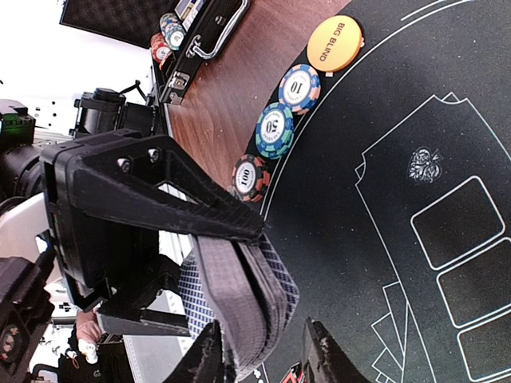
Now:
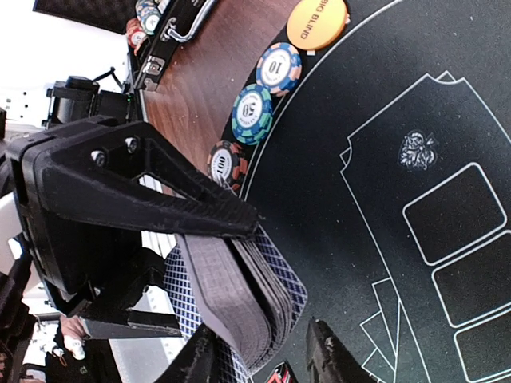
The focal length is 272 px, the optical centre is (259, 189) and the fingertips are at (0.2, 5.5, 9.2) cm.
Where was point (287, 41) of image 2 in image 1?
[307, 63]
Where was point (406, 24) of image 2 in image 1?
[415, 48]
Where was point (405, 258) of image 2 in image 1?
[412, 263]
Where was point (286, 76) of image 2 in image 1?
[306, 96]
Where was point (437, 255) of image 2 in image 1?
[441, 260]
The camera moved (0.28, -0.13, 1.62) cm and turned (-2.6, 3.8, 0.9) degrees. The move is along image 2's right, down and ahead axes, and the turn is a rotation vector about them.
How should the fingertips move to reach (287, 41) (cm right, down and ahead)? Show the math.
Same point in image 1: (307, 63)
Lens distortion: too large to triangulate
Depth by eye ≈ 17.8 cm
Right of the camera ≈ 2.1 cm
Down from the camera ≈ -10.8 cm
From the fingertips = (right, down, depth) − fingertips = (2.1, -10.8, 17.8) − (0.2, 5.5, 9.2) = (1.9, -16.3, 8.6) cm
Would closing now pinch that exact spot? no
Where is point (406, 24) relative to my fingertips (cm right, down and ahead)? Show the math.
Same point in image 1: (415, 48)
Lens distortion: noticeable, but triangulation still works here
With the camera's turn undone = (415, 48) rotated by (2.6, -3.8, -0.9) degrees = (393, 35)
Shift in x = 393 − 406 = -13 px
Pixels from centre = 393 − 259 = 134 px
Depth = (focal length × move right − pixels from centre × move ahead) ÷ shift = (272 × 0.28 − 134 × 1.62) ÷ (-13) = (76.16 − 217.08) ÷ (-13) = -140.92 ÷ (-13) = 10.8 cm
Right of the camera ≈ 7.6 cm
Down from the camera ≈ -8.6 cm
From the fingertips = (right, down, depth) − fingertips = (7.6, -8.6, 10.8) − (0.2, 5.5, 9.2) = (7.4, -14.1, 1.6) cm
Would closing now pinch that exact spot? no
